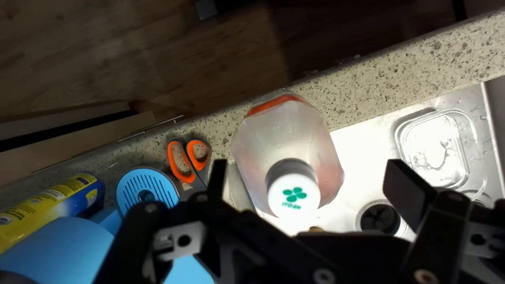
**Question:** Is the white cap at (293,193) narrow enough to fit between gripper fingers opened all the way to 0.01 metres? Return a boolean.
**Answer:** False

**Question:** Relative to the white cap at (293,193), where is the bottle at (283,148) along the camera's left/right, up/down and forward/back axes? No need to be exact.
**Answer:** Left by 0.00 metres, then up by 0.02 metres, then forward by 0.03 metres

